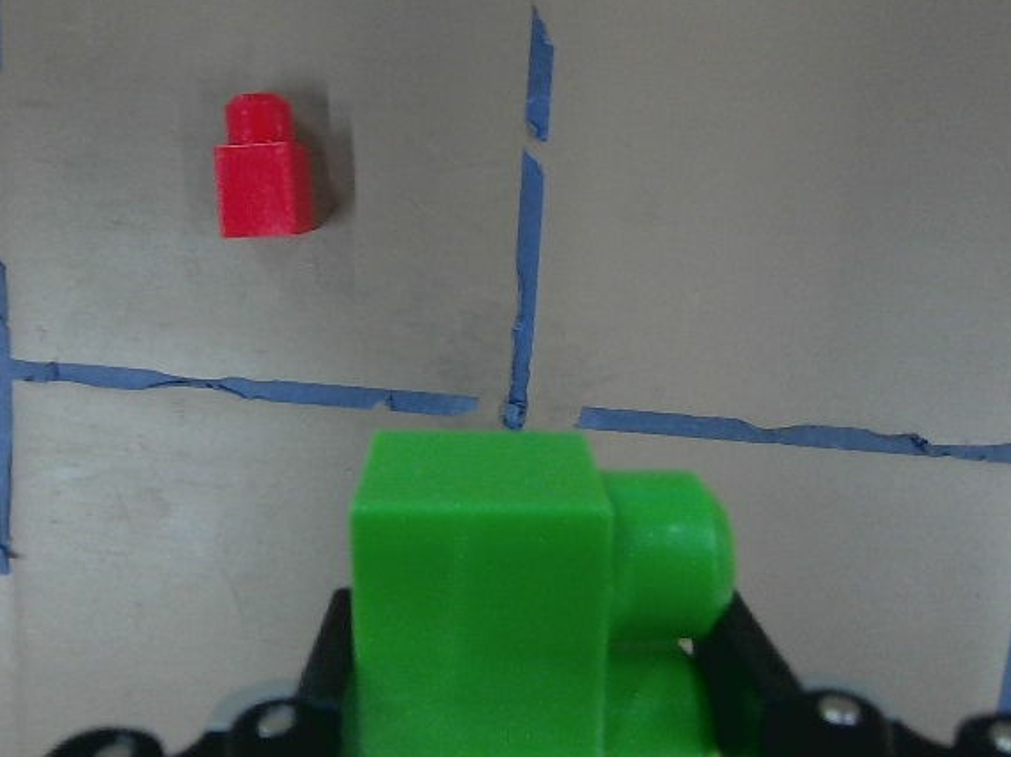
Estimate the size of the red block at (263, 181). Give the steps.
Physical size ≈ 5.6 cm
Edge pixels: (255, 95), (269, 234)
Size in pixels = √((269 − 255)² + (234 − 95)²) = 140 px
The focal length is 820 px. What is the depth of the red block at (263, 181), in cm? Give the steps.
Distance from the camera = focal length × physical size ÷ size in pixels = 820 × 5.6 ÷ 140 = 32.8 cm
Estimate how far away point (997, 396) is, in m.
0.357
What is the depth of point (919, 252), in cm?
34.9
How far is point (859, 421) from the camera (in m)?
0.362
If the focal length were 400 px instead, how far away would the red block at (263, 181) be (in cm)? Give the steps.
Distance from the camera = focal length × physical size ÷ size in pixels = 400 × 5.6 ÷ 140 = 16.0 cm
